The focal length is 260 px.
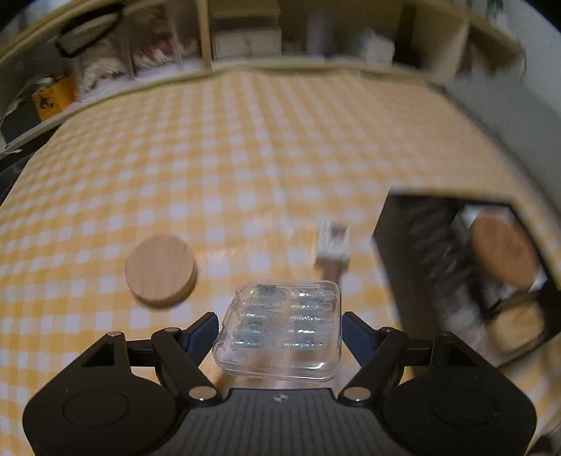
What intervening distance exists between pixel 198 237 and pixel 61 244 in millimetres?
184

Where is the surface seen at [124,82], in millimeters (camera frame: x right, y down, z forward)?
(-392, -434, 463)

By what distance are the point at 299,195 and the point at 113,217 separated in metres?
0.224

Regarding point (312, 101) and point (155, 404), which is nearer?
point (155, 404)

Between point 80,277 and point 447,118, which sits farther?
point 447,118

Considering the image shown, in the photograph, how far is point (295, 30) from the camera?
533 millimetres

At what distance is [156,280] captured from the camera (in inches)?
8.41

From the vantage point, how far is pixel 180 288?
21.2cm

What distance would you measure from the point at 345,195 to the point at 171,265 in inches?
8.19

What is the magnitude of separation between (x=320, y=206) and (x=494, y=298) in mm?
211

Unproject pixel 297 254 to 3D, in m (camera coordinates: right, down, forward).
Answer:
(0.017, -0.001, 0.256)

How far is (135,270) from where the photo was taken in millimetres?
216

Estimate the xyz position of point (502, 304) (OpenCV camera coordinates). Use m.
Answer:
(0.214, 0.047, 0.181)

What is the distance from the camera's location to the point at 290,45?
1.737ft

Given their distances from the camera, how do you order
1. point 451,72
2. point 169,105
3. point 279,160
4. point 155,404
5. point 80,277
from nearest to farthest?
point 155,404
point 80,277
point 279,160
point 169,105
point 451,72

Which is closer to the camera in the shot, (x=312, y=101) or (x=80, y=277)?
(x=80, y=277)

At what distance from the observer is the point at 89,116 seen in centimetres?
39.2

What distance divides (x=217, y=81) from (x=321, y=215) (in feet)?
1.277

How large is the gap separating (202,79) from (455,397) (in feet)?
2.030

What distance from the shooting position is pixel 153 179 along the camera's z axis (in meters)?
0.296

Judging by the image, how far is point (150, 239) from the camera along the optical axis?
0.233m

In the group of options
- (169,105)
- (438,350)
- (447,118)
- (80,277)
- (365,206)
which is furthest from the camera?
(447,118)

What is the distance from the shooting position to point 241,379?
185 millimetres
